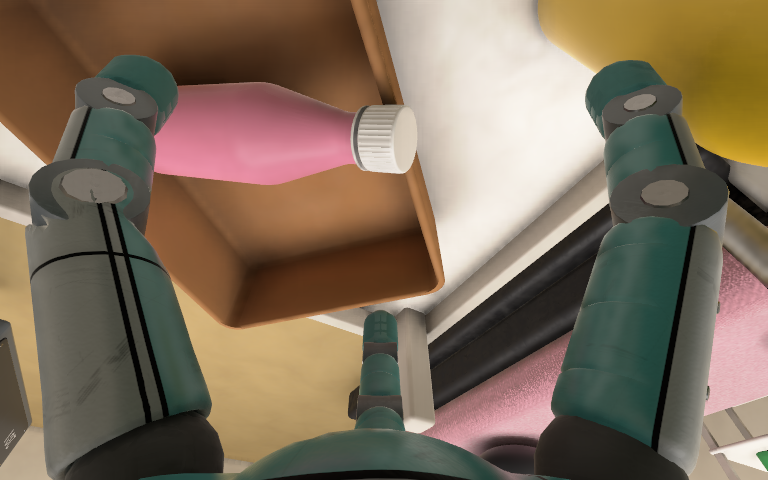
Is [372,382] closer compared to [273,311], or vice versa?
[372,382]

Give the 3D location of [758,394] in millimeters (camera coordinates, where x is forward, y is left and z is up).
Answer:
(1020, -1107, -457)

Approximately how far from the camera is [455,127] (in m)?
0.263

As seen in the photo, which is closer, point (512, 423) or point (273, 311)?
point (273, 311)

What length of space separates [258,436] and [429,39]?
10.755 feet

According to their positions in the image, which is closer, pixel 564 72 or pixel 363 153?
pixel 363 153

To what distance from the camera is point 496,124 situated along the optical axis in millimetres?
261

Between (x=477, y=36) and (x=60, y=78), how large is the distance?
0.259 metres

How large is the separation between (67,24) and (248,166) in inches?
6.32

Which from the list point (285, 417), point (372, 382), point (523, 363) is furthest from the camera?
point (285, 417)

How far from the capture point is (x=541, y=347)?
1.168 meters

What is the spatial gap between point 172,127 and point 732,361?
4.239 ft

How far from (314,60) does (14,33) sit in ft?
0.533

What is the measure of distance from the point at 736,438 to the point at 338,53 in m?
2.554

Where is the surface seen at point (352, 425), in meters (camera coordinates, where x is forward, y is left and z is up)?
(2.638, 0.241, -1.419)

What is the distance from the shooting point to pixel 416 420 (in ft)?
1.056

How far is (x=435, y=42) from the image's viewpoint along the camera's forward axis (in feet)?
0.737

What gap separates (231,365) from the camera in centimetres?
202.6

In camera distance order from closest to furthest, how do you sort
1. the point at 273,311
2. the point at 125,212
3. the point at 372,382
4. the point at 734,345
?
the point at 125,212 < the point at 372,382 < the point at 273,311 < the point at 734,345

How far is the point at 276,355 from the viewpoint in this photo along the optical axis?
6.389ft

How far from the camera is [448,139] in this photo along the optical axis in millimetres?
270

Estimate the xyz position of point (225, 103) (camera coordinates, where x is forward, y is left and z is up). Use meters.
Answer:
(0.174, 0.080, 0.069)

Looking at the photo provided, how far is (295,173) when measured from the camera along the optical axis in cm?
18.4
